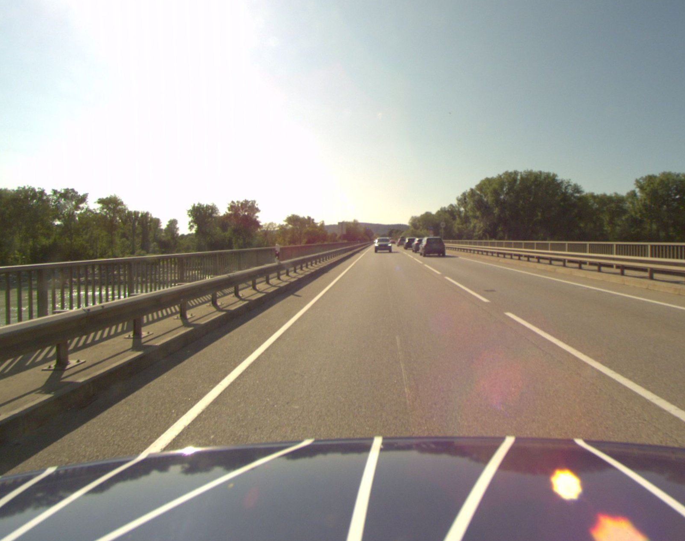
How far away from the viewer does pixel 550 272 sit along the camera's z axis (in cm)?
1555

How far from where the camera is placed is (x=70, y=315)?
20.6 ft

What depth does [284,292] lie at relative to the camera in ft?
39.7

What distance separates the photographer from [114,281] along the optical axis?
23.9 feet

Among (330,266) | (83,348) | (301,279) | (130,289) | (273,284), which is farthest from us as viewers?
(330,266)

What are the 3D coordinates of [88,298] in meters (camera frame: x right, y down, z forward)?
(-3.98, 0.42, 6.68)

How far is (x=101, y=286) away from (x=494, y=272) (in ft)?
48.2

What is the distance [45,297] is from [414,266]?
18.0 m

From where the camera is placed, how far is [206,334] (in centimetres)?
684

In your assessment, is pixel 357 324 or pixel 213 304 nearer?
pixel 357 324

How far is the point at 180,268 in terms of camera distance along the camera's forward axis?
945 centimetres

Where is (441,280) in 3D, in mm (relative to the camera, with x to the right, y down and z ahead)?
(3824, 372, 14488)

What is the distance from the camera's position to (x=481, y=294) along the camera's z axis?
35.9ft

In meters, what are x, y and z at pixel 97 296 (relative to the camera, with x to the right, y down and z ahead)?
(-3.95, 0.39, 6.87)

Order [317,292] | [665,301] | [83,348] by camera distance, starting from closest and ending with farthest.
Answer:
[83,348], [665,301], [317,292]

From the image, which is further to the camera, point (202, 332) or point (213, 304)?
point (213, 304)

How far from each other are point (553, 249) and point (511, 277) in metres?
6.00

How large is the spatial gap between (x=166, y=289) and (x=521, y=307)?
7.89 metres

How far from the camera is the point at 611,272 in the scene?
13.6 meters

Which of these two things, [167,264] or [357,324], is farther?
[167,264]

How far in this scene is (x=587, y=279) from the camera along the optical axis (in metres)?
12.7

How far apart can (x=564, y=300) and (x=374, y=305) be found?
465cm

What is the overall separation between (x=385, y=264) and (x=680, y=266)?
1676 cm
